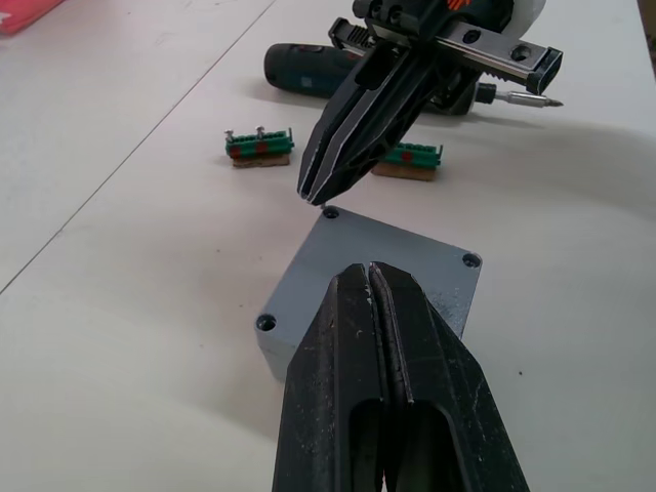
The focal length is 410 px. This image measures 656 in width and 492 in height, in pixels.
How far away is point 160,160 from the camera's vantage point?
12.18 inches

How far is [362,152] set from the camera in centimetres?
16.6

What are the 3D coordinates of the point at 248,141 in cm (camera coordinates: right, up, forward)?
(-5.7, 7.3, 28.6)

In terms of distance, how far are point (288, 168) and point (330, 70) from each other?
89 millimetres

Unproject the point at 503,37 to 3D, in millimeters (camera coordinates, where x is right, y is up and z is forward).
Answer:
(64, 76, 146)

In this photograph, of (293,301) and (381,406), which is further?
(293,301)

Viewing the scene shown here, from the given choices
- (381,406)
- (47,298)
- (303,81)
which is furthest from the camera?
(303,81)

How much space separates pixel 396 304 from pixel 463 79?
141 mm

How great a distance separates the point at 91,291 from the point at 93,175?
0.106 meters

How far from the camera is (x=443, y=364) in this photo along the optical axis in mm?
62

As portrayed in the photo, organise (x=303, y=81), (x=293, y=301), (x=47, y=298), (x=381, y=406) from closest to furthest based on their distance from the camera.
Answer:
(x=381, y=406) < (x=293, y=301) < (x=47, y=298) < (x=303, y=81)

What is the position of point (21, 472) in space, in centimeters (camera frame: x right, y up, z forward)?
(-13.9, -10.2, 18.1)

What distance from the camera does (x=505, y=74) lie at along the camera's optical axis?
14.8 centimetres

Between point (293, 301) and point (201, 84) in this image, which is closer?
point (293, 301)

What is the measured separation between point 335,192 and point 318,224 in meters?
0.018

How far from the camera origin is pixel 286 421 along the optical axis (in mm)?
60

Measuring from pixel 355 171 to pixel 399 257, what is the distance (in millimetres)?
42

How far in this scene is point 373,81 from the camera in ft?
0.575

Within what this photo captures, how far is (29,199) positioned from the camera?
0.939 ft

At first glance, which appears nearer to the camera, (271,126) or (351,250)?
(351,250)

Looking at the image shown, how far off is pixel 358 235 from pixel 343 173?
0.027 metres

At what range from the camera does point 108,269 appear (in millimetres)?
250

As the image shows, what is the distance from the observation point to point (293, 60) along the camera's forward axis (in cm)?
32.2
